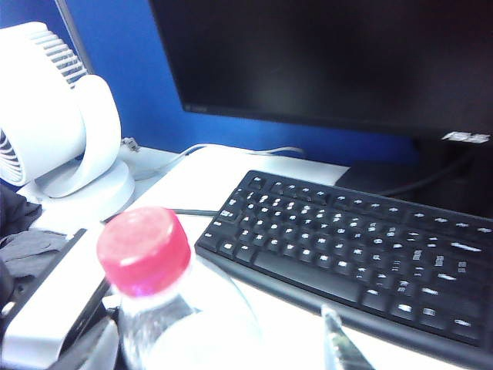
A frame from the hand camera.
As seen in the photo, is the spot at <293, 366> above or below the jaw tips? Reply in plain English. The spot at <293, 366> appears below the jaw tips in the photo.
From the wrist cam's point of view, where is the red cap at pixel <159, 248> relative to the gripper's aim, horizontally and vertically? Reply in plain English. Before approaching the red cap at pixel <159, 248>, the arm must first move 2.1 centimetres to the left and 0.4 centimetres up.
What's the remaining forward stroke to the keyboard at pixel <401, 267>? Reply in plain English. For the fingertips to be even with the keyboard at pixel <401, 267>, the arm must advance 18.5 centimetres.
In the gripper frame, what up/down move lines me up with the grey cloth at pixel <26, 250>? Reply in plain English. In the gripper's own frame, the vertical correction needed to align with the grey cloth at pixel <26, 250> is 20.2 centimetres down.
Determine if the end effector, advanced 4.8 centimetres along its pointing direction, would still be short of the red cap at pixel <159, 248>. No.
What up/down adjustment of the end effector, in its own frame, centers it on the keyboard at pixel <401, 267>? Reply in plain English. The gripper's vertical error to the keyboard at pixel <401, 267>, expressed in its own frame, is 16.1 centimetres down.
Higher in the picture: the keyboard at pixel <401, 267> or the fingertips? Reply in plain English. In the picture, the keyboard at pixel <401, 267> appears higher than the fingertips.
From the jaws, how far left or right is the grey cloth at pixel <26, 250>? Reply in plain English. In the left-right direction, the grey cloth at pixel <26, 250> is displaced from the claw by 26.0 centimetres to the left.
